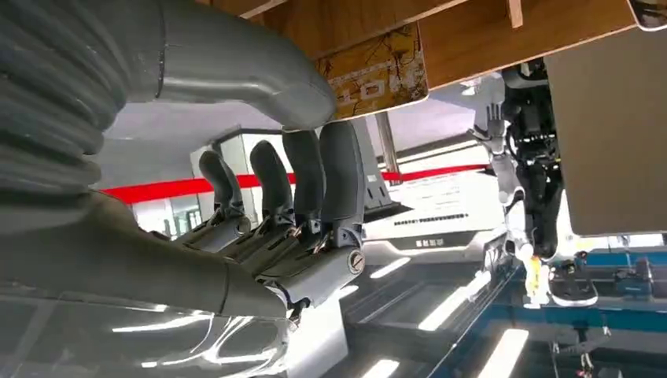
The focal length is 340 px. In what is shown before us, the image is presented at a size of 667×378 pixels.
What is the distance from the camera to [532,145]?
1.867m

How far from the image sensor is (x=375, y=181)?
1518mm

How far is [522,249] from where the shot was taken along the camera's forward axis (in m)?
1.769

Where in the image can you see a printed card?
(378, 75)

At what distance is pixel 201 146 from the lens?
4.016 metres

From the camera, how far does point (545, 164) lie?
6.027 feet

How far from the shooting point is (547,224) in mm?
1781

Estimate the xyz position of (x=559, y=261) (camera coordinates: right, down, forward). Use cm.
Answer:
(121.7, 37.9, 181.9)

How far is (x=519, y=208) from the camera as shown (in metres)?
1.783

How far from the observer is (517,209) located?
1.785 metres
